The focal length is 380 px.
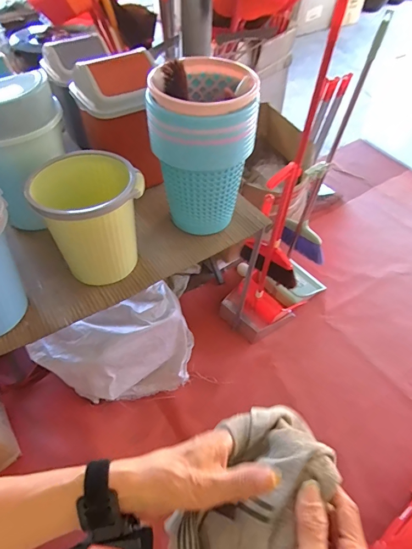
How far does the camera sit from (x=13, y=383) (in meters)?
1.44

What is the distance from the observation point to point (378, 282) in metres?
1.81

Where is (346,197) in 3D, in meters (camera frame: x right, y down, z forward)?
(0.826, -0.451, 2.224)

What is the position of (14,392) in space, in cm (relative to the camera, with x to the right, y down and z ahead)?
(-72.7, 44.8, 143.5)

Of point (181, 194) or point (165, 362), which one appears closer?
point (181, 194)

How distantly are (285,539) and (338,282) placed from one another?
1.59m

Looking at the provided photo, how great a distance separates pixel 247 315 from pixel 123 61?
42.07 inches

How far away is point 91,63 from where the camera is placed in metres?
1.00

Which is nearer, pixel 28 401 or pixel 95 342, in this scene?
pixel 95 342

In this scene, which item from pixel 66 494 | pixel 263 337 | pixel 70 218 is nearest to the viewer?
pixel 66 494

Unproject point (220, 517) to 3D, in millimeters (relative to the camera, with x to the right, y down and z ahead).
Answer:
(14, 245, 379)

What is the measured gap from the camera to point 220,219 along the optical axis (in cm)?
107.5

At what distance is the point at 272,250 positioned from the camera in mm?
1444

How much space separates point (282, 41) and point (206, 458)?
1872 mm

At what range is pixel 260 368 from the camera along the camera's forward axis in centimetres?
157.5

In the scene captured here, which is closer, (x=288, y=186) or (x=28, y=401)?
(x=288, y=186)

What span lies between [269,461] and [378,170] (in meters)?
2.46

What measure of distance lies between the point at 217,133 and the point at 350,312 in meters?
1.18

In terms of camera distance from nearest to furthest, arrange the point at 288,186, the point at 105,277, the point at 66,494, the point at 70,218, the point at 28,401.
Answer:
the point at 66,494, the point at 70,218, the point at 105,277, the point at 288,186, the point at 28,401

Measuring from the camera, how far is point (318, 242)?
1437mm

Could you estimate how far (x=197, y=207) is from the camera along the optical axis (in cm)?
100.6

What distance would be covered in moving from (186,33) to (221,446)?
4.695 ft

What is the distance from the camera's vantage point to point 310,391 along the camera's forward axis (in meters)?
1.53
